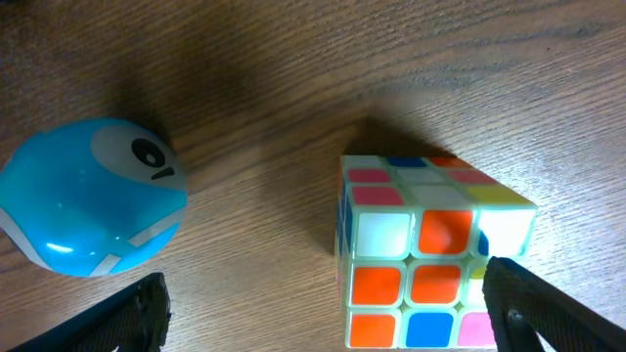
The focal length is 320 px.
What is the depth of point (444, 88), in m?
0.137
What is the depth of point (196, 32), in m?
0.132
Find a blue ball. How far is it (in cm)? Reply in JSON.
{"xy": [94, 180], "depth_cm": 9.8}
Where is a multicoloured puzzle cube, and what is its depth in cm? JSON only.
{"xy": [431, 218], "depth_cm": 9.5}
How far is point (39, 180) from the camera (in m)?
0.096
